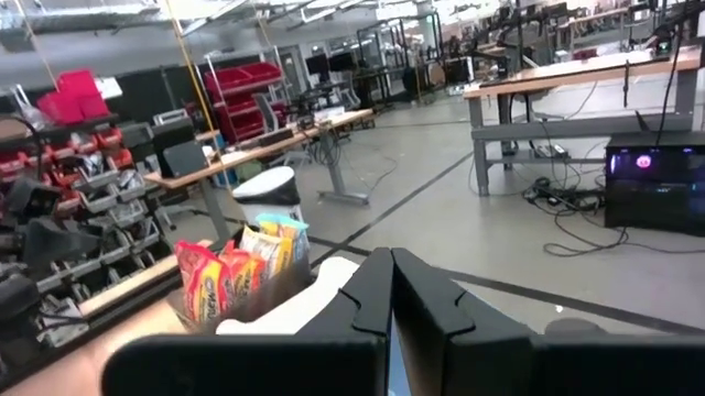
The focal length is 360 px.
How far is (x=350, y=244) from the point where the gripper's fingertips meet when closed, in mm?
2431

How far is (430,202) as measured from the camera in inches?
111.97

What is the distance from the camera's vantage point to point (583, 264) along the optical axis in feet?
5.699

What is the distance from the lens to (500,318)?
0.062m

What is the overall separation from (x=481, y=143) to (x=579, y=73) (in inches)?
29.77

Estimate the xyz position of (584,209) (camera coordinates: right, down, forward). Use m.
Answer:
(1.408, 0.058, 2.160)

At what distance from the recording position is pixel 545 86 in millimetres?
2067

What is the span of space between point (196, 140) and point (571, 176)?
2.591 meters

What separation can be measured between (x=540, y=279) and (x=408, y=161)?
2451mm

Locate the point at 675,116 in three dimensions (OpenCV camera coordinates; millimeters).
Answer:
(1603, -420, 1756)

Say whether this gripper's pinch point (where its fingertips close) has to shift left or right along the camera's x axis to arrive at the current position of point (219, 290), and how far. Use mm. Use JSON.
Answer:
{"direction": "left", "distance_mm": 186}

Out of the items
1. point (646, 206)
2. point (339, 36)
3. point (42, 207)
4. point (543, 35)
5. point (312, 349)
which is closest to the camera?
point (312, 349)

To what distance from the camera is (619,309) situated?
1439 millimetres

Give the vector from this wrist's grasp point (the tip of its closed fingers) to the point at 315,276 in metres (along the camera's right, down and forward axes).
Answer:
(-0.074, 0.106, 0.470)

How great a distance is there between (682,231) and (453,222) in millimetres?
1185

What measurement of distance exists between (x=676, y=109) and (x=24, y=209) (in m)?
2.477

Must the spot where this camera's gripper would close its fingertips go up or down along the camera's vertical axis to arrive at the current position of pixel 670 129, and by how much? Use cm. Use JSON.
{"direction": "up", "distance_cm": 37.7}

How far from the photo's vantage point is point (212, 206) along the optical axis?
2607 millimetres

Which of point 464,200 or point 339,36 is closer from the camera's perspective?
point 464,200

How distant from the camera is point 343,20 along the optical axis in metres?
5.285

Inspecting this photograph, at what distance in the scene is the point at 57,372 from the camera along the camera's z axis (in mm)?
553

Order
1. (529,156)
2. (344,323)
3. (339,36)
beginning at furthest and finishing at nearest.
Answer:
(339,36) → (529,156) → (344,323)

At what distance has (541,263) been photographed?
182.3 cm

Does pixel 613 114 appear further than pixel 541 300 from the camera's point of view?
Yes

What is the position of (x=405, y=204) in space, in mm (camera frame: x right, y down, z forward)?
(425, 33, 2938)

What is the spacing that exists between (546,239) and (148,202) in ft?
7.730

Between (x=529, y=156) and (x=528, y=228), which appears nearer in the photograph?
(x=528, y=228)
